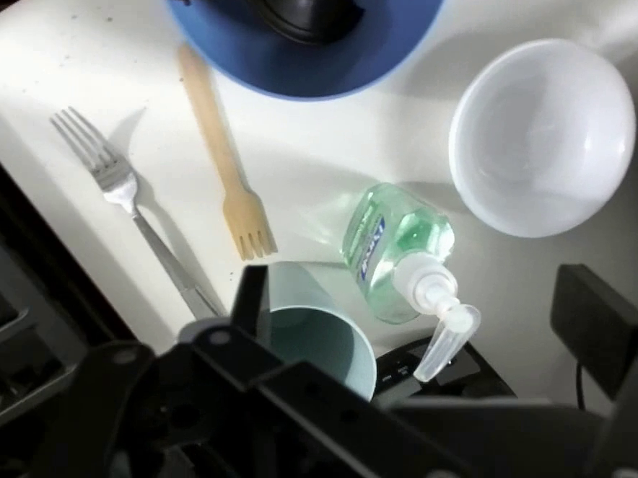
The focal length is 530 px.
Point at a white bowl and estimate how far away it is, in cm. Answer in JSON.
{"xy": [541, 139], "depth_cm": 40.1}
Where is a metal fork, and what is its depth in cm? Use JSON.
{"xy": [118, 186], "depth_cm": 37.2}
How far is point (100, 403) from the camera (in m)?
0.09
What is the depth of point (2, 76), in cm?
35.1
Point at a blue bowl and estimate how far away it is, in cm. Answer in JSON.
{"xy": [310, 68], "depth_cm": 34.4}
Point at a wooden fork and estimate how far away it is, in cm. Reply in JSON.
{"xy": [224, 154], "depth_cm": 37.8}
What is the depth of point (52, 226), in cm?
37.7
